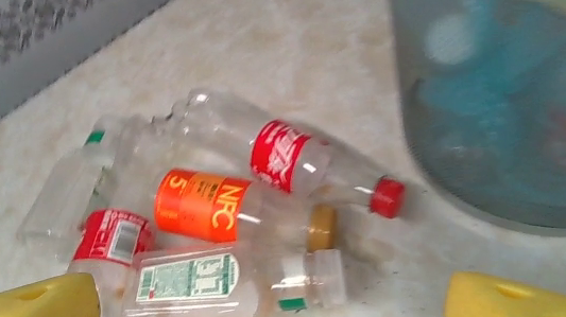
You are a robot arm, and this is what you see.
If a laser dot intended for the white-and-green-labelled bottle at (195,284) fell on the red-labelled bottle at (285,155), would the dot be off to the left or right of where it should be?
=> right
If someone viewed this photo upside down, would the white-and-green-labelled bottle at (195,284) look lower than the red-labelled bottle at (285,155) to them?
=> no
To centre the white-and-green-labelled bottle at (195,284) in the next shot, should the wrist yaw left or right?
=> left
